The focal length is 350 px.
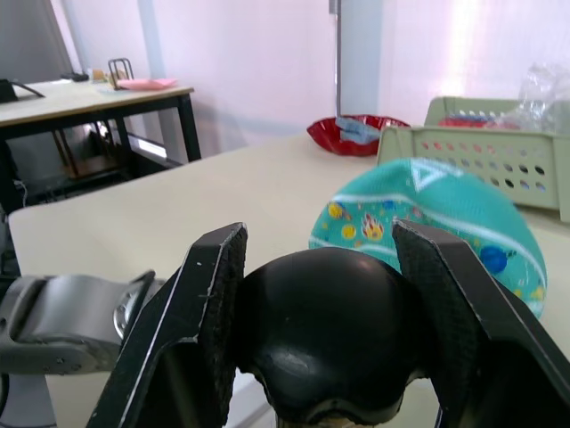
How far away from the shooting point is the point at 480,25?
0.71m

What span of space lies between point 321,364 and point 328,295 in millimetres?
14

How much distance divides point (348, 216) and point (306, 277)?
0.23m

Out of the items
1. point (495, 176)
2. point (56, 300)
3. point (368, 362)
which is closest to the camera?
point (368, 362)

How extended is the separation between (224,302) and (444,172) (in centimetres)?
23.8

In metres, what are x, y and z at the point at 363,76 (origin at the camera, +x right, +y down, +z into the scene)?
(0.220, -0.368, 0.963)

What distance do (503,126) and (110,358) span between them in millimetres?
546

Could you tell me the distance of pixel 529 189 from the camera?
46.2 cm

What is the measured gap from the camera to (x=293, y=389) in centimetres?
6.1

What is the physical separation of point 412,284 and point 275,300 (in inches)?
1.32

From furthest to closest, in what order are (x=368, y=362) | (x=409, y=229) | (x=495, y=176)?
(x=495, y=176), (x=409, y=229), (x=368, y=362)

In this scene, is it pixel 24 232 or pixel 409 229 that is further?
pixel 24 232

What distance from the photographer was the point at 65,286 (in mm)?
238

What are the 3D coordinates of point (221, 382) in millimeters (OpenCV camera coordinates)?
(-12, 32, 63)

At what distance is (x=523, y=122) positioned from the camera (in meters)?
0.48

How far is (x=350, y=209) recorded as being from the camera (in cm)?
30.1

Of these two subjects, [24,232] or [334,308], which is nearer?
[334,308]

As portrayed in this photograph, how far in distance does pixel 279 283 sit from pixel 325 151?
2.418ft

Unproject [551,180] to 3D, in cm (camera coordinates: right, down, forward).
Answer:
(34.6, -3.6, 44.2)

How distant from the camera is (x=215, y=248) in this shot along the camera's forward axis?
0.241 feet

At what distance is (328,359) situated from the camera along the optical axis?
0.06m

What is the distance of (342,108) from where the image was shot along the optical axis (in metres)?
1.05

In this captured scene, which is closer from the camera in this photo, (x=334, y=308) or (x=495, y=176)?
(x=334, y=308)
